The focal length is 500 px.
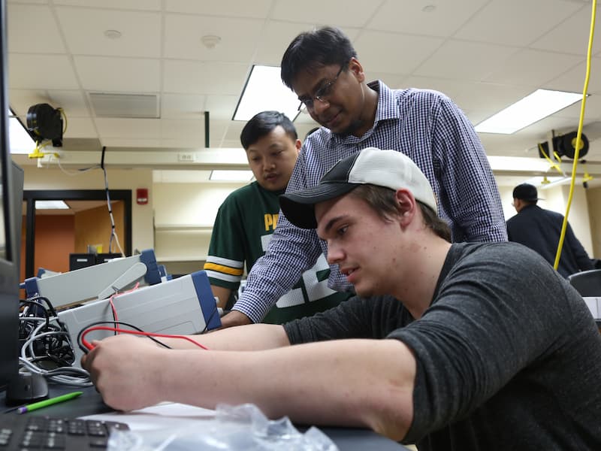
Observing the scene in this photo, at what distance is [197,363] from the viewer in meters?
0.57

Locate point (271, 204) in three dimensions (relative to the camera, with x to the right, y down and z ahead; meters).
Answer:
(-0.11, -0.08, 1.91)

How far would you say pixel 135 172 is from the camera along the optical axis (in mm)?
6363

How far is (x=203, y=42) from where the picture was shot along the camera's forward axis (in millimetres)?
3427

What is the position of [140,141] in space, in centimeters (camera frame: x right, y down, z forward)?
(-179, -94, 568)

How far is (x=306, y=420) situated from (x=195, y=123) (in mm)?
4831

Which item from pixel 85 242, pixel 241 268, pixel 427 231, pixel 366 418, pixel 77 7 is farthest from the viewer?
pixel 85 242

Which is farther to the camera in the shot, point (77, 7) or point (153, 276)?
point (77, 7)

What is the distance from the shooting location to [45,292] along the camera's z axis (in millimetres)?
1330

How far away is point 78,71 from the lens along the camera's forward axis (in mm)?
3778

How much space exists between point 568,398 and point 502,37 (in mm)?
3397

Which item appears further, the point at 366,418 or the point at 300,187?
the point at 300,187

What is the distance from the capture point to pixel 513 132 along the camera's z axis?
222 inches

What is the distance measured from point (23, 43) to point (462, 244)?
3.48m

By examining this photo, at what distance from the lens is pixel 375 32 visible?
3.38m

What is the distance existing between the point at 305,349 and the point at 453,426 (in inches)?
13.2

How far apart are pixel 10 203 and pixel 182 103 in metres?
4.11

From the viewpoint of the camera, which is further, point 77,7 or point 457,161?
point 77,7

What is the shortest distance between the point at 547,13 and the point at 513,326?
3.32m

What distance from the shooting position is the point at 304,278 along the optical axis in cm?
172

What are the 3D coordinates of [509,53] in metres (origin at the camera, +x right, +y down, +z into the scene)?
(1.57, -1.28, 3.72)

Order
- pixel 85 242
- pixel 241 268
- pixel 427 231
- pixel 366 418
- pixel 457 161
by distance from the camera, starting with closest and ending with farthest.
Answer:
pixel 366 418 < pixel 427 231 < pixel 457 161 < pixel 241 268 < pixel 85 242

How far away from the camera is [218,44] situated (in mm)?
3458
